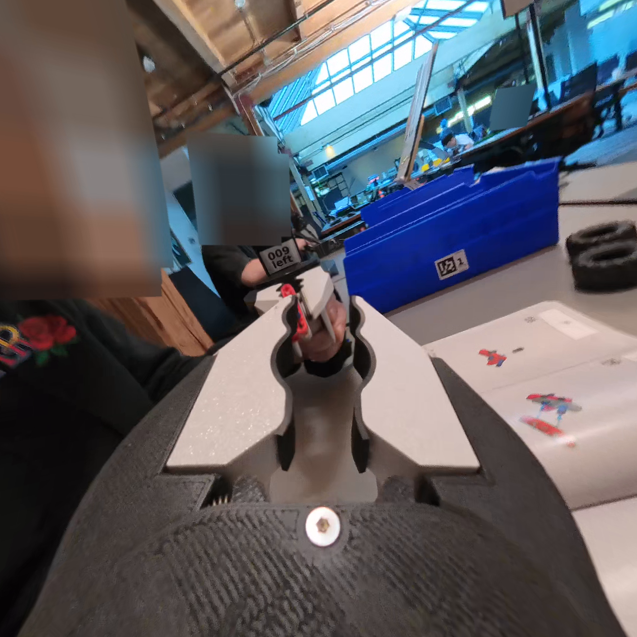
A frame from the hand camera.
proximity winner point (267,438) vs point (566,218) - point (267,438)
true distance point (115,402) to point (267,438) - 13.4 inches
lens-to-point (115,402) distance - 12.8 inches
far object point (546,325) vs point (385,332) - point (546,325)
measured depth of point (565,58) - 174.3 inches
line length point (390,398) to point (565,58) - 273.3 inches
